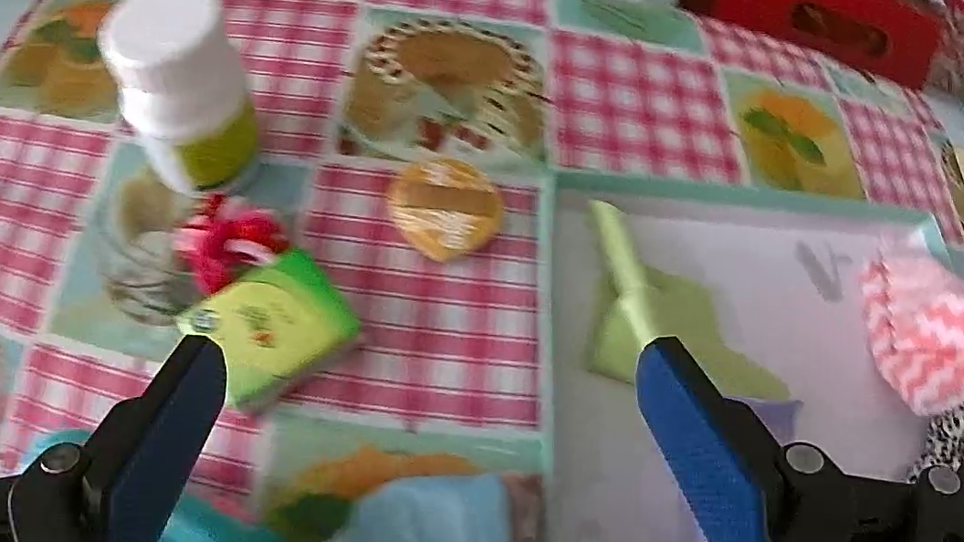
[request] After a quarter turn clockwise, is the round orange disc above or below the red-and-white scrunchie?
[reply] below
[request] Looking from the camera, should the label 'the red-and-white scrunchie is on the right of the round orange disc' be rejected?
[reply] yes
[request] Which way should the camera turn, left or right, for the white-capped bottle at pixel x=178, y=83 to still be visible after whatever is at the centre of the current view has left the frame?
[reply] left
